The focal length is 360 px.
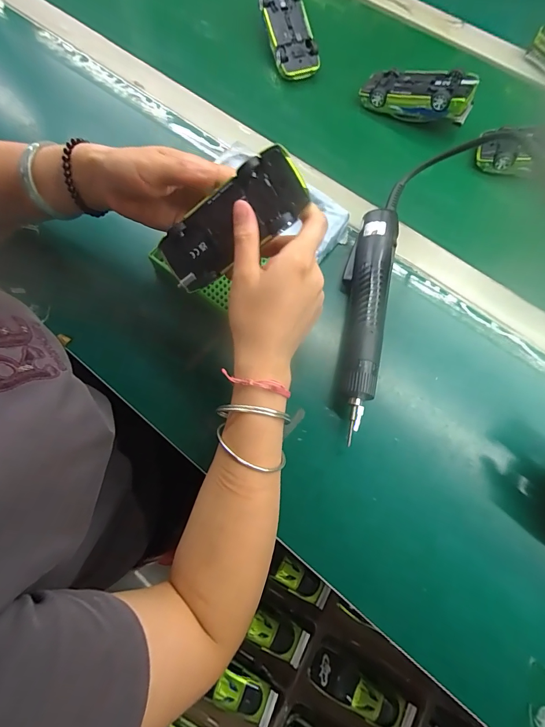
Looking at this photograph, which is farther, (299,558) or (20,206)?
(20,206)

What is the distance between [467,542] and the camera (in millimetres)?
307

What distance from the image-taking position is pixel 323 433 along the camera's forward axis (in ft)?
1.10

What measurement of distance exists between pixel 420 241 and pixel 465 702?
415 millimetres

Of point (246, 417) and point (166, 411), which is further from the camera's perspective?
point (166, 411)

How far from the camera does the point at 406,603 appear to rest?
0.29 metres

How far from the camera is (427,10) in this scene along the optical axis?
1.712 ft

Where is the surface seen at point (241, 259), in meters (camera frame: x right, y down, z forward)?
(-0.023, -0.076, 0.261)

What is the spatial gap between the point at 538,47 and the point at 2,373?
71.5 centimetres

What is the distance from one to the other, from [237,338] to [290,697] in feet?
1.49

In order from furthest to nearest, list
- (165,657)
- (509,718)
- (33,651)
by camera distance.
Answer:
1. (509,718)
2. (165,657)
3. (33,651)

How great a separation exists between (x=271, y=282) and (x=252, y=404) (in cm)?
8.9

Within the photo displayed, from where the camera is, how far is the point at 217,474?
0.27 m

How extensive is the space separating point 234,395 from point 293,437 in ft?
0.31

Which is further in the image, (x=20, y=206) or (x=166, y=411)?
(x=20, y=206)

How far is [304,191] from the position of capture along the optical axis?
0.846 ft

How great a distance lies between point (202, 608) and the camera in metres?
0.26

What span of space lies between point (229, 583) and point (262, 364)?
0.16 meters

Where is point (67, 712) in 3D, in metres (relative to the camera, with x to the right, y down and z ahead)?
(-0.093, 0.158, 0.162)

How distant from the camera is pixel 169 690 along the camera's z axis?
0.704ft

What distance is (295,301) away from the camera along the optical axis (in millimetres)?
261

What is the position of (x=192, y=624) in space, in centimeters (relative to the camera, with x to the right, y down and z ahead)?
(-5.5, 18.0, 24.7)

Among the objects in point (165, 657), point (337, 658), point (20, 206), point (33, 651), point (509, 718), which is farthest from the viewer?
point (337, 658)
